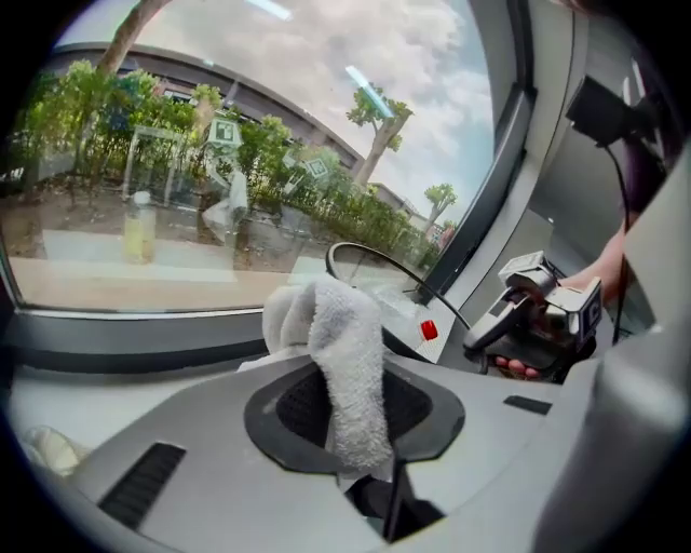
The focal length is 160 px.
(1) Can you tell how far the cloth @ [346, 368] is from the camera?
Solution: 3.2 inches or so.
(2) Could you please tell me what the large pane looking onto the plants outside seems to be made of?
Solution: Clear glass
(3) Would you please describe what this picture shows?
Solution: A fisheye view shows a white fuzzy cloth at a grey and black device in front of a window, with greenery and a cloudy sky outside and a person's hand holding a gripper-like device on the right.
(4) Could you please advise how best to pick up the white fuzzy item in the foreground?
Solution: Pinch a fold of the soft fabric gently and lift it slowly so it doesn't snag.
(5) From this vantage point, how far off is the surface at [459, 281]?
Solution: Roughly 63.2 inches.
